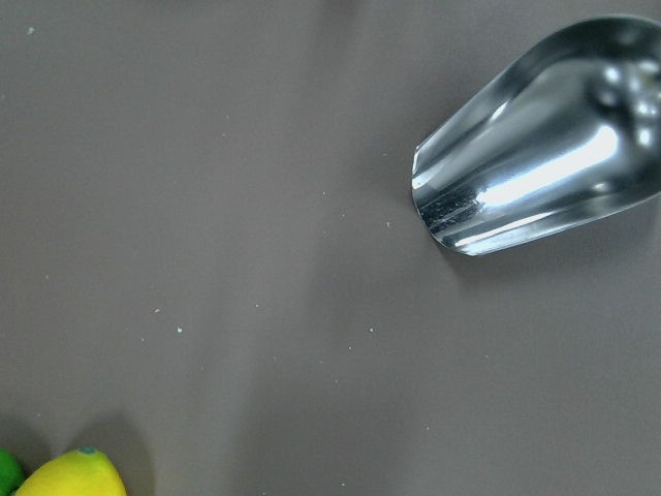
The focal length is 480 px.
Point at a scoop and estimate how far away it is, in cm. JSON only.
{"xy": [552, 150], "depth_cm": 24.9}
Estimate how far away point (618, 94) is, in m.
0.240
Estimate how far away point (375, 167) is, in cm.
28.8
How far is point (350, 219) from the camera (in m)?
0.286
